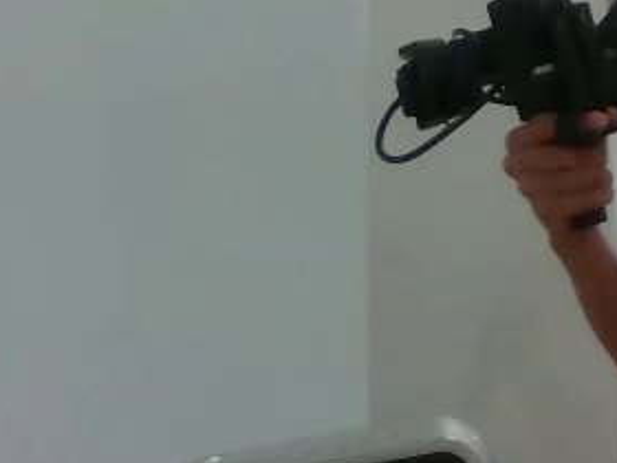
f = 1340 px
- the spot at x=214, y=80 depth: 80.5 centimetres
- farthest of the spot at x=421, y=23 and the spot at x=45, y=248: the spot at x=421, y=23
- depth at the spot at x=320, y=252: 78.9 centimetres
- est. distance the spot at x=214, y=80 to the spot at x=540, y=285: 101.6 centimetres
- nearest to cam (the spot at x=596, y=168|the spot at x=488, y=380): the spot at x=596, y=168
